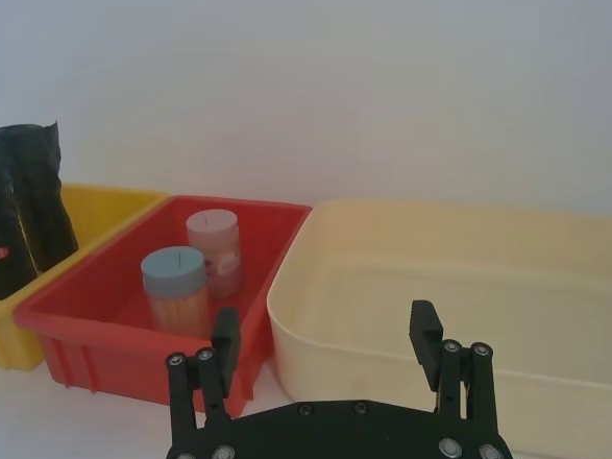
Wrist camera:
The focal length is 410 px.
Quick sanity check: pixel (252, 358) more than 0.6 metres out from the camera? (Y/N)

N

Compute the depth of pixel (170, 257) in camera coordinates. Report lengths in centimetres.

33.4 centimetres

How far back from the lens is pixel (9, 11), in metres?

0.499 metres

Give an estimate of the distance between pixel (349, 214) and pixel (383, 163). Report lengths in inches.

3.3 inches

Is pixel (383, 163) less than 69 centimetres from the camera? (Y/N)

Y

